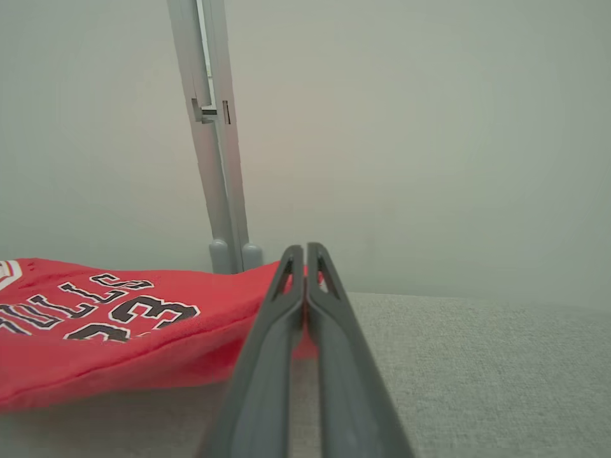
From where the camera stands, is the spot at [590, 111] or the spot at [208, 237] closer?

The spot at [590, 111]

The grey post near [214, 159] is less than 1000 millimeters from camera, true?

Yes

How far into the scene is the spot at [117, 29], counting from the camera?

450 millimeters

Please tell me the depth of the spot at [474, 87] as seen from the camera.

447 millimeters

Tell me how far into the scene the spot at [545, 39] sits, measured from the camera.

409 millimeters

